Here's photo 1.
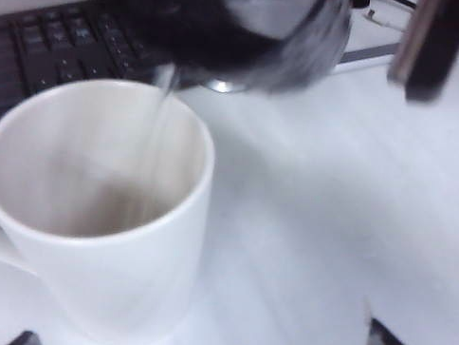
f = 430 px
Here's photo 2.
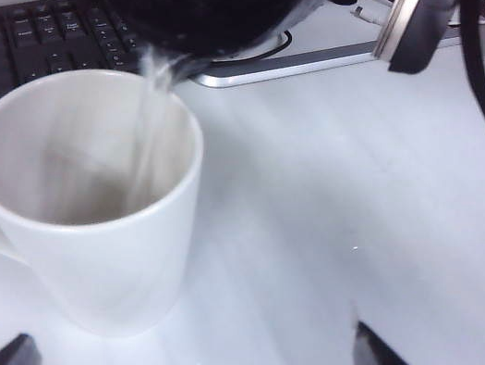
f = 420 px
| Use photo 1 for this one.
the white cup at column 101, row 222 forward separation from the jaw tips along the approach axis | 125 millimeters. |
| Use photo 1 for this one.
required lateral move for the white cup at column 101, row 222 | Left. |
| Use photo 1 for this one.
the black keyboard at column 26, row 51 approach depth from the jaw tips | 274 millimeters. |
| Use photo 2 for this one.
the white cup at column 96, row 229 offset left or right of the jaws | Left 35 millimeters. |
